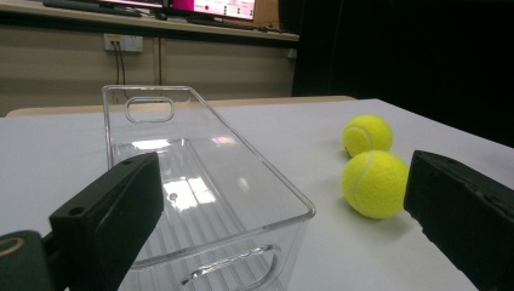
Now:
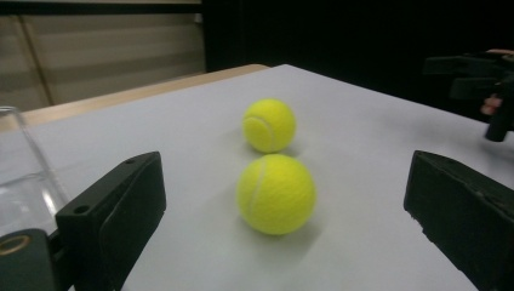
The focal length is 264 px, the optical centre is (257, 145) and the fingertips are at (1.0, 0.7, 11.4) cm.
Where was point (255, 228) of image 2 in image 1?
[354, 208]
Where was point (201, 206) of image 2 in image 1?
[307, 186]
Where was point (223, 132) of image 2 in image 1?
[321, 140]
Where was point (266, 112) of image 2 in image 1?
[368, 124]
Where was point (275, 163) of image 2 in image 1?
[382, 154]
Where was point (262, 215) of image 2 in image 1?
[366, 192]
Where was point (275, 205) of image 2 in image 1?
[380, 185]
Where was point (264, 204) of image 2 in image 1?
[370, 183]
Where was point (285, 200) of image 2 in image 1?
[389, 183]
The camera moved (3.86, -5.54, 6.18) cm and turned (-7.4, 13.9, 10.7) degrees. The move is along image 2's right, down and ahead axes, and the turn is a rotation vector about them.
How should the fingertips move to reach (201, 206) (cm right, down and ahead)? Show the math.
In image 1: (307, 186)
Lens distortion: small
Without the rotation = (307, 186) rotated by (7.4, -13.9, -10.7) degrees = (246, 147)
Disparity in y = 147 − 206 = -59 px
Pixels from centre = 147 − 145 = 2 px
Depth = (focal length × move down − pixels from centre × move ahead) / disparity = (264 × (-5.54) − 2 × 6.18) / (-59) = (-1462.56 − 12.36) / (-59) = -1474.92 / (-59) = 25.0 cm
Right of the camera = (x − centre x) × depth / focal length = (201 − 257) × 25.0 / 264 = -5.3 cm
Down from the camera = (y − centre y) × depth / focal length = (206 − 145) × 25.0 / 264 = 5.8 cm
From the fingertips = (right, down, depth) − fingertips = (-5.3, 5.8, 25.0) − (1.0, 0.7, 11.4) = (-6.3, 5.1, 13.6) cm
If I closed now, would that point be between the fingertips? no
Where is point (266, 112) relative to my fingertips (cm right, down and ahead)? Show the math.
In image 1: (368, 124)
Lens distortion: small
Without the rotation = (368, 124) rotated by (7.4, -13.9, -10.7) degrees = (292, 78)
Disparity in y = 78 − 112 = -34 px
Pixels from centre = 78 − 145 = -67 px
Depth = (focal length × move down − pixels from centre × move ahead) / disparity = (264 × (-5.54) − (-67) × 6.18) / (-34) = (-1462.56 − (-414.06)) / (-34) = -1048.5 / (-34) = 30.8 cm
Right of the camera = (x − centre x) × depth / focal length = (266 − 257) × 30.8 / 264 = 1.1 cm
Down from the camera = (y − centre y) × depth / focal length = (112 − 145) × 30.8 / 264 = -3.9 cm
From the fingertips = (right, down, depth) − fingertips = (1.1, -3.9, 30.8) − (1.0, 0.7, 11.4) = (0.1, -4.6, 19.4) cm
If I closed now, would that point be between the fingertips? no
